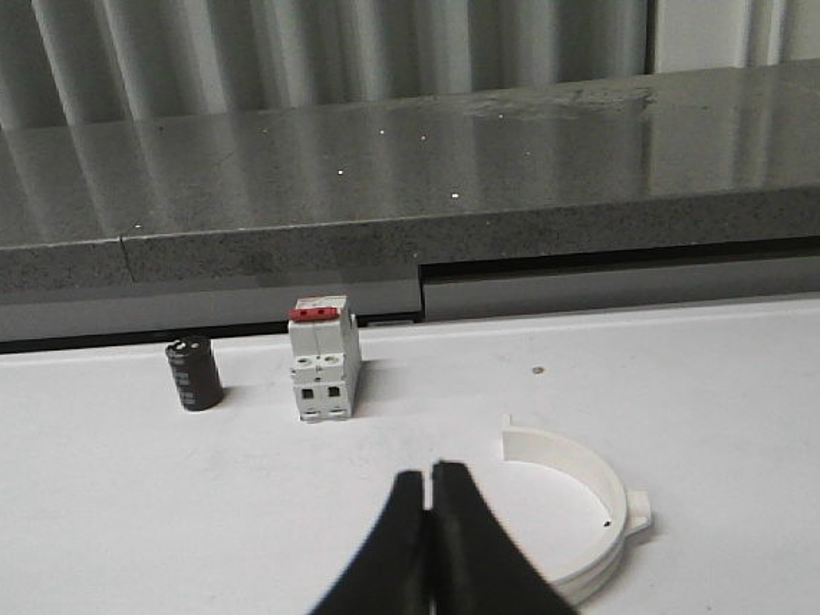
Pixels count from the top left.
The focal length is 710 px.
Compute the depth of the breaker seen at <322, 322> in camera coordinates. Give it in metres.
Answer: 0.46 metres
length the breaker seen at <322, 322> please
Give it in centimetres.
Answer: 8 centimetres
